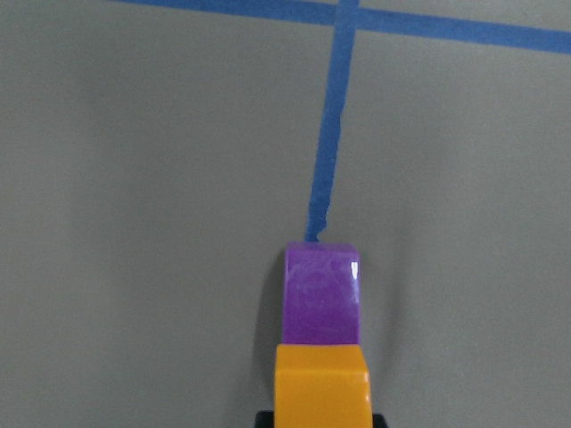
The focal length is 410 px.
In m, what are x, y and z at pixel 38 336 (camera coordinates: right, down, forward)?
(-0.124, 0.062, 0.205)

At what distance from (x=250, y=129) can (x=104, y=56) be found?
0.257 ft

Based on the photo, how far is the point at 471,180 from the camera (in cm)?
19.2

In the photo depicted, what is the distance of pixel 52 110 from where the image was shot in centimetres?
20.0

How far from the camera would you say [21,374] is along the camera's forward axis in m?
0.207

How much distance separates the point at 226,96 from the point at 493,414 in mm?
198

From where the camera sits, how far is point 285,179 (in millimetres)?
196

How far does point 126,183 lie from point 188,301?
2.56 inches

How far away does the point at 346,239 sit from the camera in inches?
7.72

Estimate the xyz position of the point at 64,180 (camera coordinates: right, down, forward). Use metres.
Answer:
(-0.108, -0.016, 0.201)

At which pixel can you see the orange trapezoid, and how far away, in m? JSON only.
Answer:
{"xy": [321, 386], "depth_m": 0.131}

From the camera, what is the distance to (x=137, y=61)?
0.645ft

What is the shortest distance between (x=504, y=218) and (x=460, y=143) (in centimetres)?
4.1

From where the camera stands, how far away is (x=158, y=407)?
204 mm

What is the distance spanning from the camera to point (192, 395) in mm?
203
